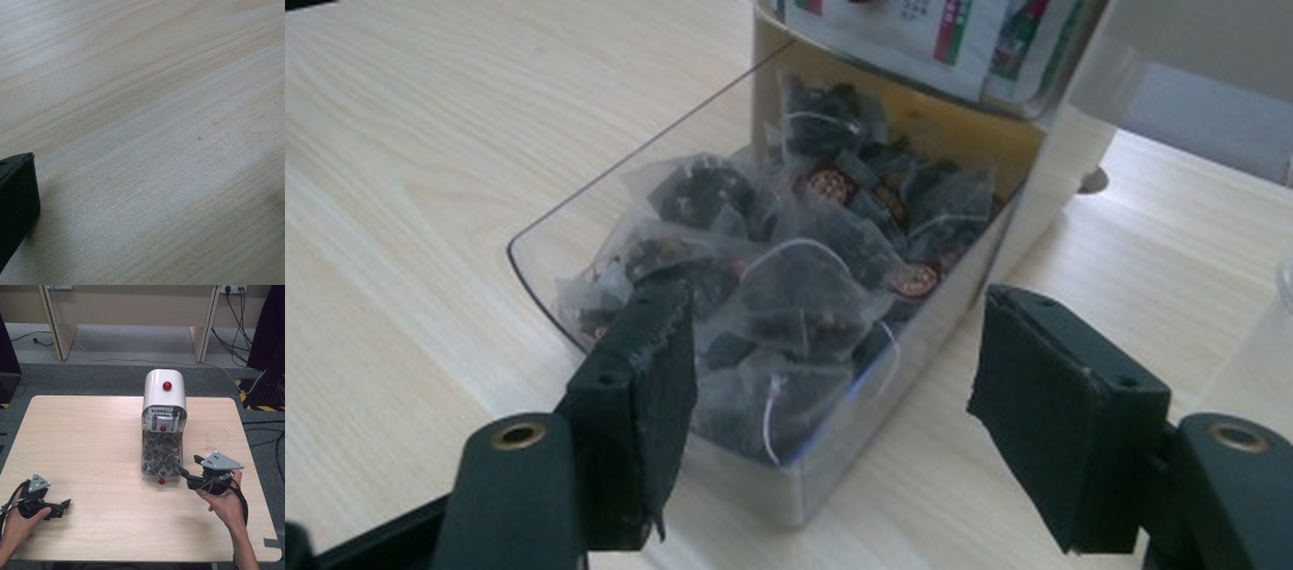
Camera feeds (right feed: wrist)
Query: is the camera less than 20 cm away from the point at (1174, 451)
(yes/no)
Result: Yes.
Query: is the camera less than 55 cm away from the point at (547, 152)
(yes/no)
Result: Yes.
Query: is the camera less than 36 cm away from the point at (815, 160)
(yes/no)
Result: Yes.
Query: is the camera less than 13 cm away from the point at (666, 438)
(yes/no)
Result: Yes.
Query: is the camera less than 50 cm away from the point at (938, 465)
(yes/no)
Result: Yes.
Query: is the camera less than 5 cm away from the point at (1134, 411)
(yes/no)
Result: No.
